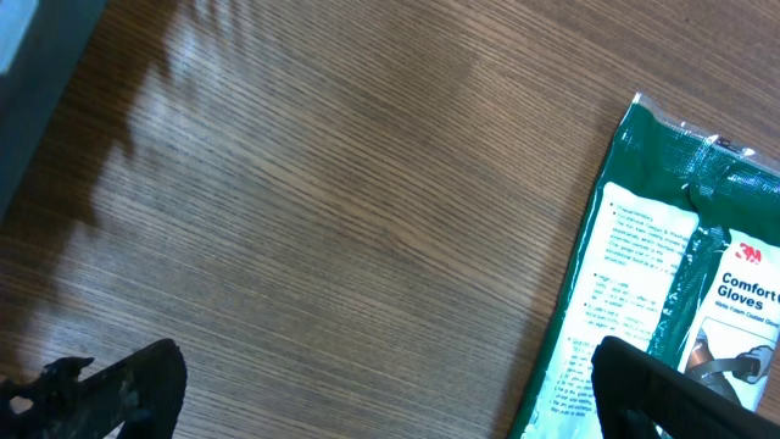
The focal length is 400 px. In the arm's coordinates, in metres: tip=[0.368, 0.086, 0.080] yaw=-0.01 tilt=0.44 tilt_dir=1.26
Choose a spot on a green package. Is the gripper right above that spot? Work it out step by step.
Green package: pixel (670, 287)
Where the gripper would land: (361, 283)
Offset right in the image: about 0.158 m
Offset up in the image: about -0.003 m
Image right, in the arm's axes = (cos(yaw), sin(yaw)) = (cos(-0.01), sin(-0.01)) = (1.000, -0.010)
Image up, in the arm's axes = (-sin(yaw), cos(yaw)) = (0.010, 1.000)
Move = offset right * image right + offset up * image up = 0.158 * (1.000, -0.010) + (-0.003) * (0.010, 1.000) = (0.158, -0.005) m
New position = tip + move = (0.368, 0.086) + (0.158, -0.005) = (0.526, 0.081) m
Distance to move = sqrt(0.158^2 + (-0.005)^2) = 0.158 m
Lined up (within 0.02 m)? 0.158 >= 0.02, so no
